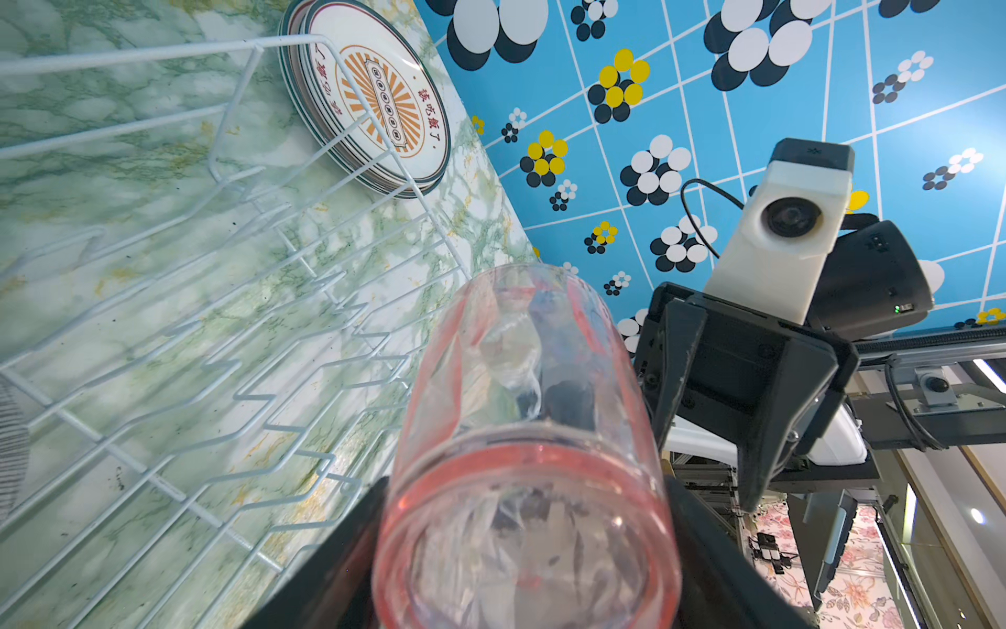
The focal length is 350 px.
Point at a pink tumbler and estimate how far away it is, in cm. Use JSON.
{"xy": [528, 533], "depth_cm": 6.4}
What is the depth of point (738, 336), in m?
0.18
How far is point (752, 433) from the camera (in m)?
0.16
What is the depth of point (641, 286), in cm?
72.8
